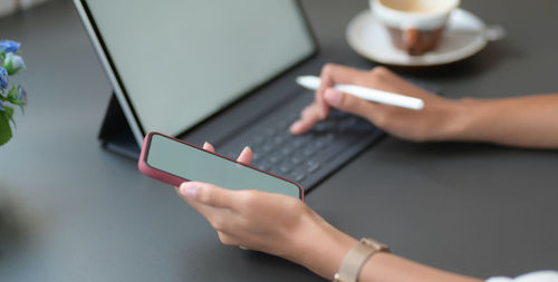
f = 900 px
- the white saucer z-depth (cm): 99.2
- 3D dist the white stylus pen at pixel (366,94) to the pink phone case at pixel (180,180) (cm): 23.9
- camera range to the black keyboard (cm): 87.7
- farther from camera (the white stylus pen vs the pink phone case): white stylus pen
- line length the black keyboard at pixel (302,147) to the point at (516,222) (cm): 21.7
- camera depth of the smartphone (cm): 75.1
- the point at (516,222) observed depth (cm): 77.5
